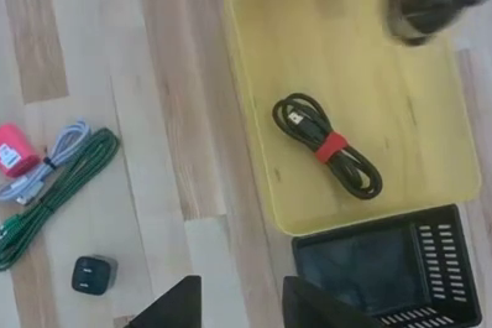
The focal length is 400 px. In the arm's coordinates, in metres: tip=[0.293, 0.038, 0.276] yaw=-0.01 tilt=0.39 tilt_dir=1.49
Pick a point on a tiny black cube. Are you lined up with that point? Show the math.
Tiny black cube: at (95, 267)
Going straight down, the gripper lands at: (207, 250)
Error right in the picture ≈ -0.100 m
Error up in the picture ≈ -0.014 m
Picture right, in the arm's axes = (cos(yaw), sin(yaw)) = (cos(-0.01), sin(-0.01)) = (1.000, -0.010)
Picture up, in the arm's axes = (-sin(yaw), cos(yaw)) = (0.010, 1.000)
Move = error right * picture right + error up * picture up = -0.100 * (1.000, -0.010) + (-0.014) * (0.010, 1.000) = (-0.100, -0.013) m
Goal = tip + move = (0.293, 0.038) + (-0.100, -0.013) = (0.193, 0.025) m
Distance to move = sqrt((-0.100)^2 + (-0.013)^2) = 0.101 m
Lined up (within 0.02 m)? 0.101 >= 0.02, so no
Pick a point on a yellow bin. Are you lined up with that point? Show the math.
Yellow bin: at (312, 46)
Going straight down, the gripper lands at: (207, 250)
Error right in the picture ≈ 0.108 m
Error up in the picture ≈ 0.209 m
Picture right, in the arm's axes = (cos(yaw), sin(yaw)) = (cos(-0.01), sin(-0.01)) = (1.000, -0.010)
Picture up, in the arm's axes = (-sin(yaw), cos(yaw)) = (0.010, 1.000)
Move = error right * picture right + error up * picture up = 0.108 * (1.000, -0.010) + 0.209 * (0.010, 1.000) = (0.110, 0.208) m
Goal = tip + move = (0.293, 0.038) + (0.110, 0.208) = (0.403, 0.246) m
Distance to move = sqrt(0.110^2 + 0.208^2) = 0.235 m
Lined up (within 0.02 m)? 0.235 >= 0.02, so no
